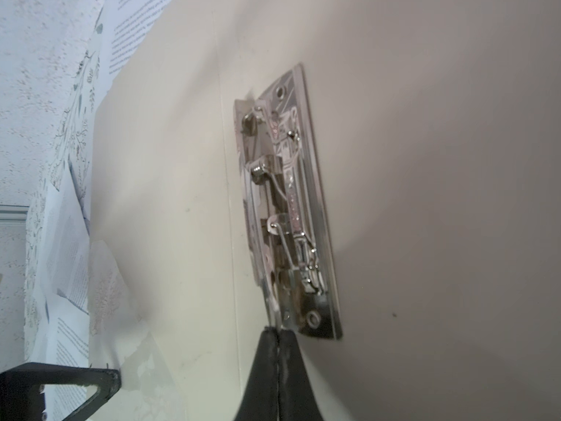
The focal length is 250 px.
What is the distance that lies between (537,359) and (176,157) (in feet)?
0.57

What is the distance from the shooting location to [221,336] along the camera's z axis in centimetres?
12.8

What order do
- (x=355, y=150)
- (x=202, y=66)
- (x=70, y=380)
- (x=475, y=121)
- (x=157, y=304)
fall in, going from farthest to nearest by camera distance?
(x=70, y=380) → (x=157, y=304) → (x=202, y=66) → (x=355, y=150) → (x=475, y=121)

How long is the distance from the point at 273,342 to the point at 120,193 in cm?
20.6

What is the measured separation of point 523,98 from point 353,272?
6.3 centimetres

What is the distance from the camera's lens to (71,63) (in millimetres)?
388

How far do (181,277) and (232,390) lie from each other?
0.06 meters

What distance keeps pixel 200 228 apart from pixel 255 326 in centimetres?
5.8

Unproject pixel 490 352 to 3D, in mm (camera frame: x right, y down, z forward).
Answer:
(53, 34, 63)

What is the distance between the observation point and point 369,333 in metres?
0.08

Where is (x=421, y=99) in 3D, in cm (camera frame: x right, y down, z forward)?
(4.2, -3.1, 7.3)

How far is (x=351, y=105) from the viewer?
8.6 centimetres

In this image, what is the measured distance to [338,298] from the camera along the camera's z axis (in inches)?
3.50

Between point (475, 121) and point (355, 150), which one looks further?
point (355, 150)

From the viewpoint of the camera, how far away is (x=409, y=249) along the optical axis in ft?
0.25

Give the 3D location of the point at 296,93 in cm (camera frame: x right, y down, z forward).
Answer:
(0.7, -4.5, 10.0)

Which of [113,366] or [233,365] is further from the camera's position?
[113,366]

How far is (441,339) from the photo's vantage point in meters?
0.07

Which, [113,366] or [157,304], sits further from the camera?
[113,366]

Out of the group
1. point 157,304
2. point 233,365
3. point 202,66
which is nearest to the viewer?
point 233,365

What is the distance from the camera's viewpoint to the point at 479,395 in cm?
6.4

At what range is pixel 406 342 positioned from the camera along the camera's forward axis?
75 millimetres

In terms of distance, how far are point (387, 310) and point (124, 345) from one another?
8.48 inches
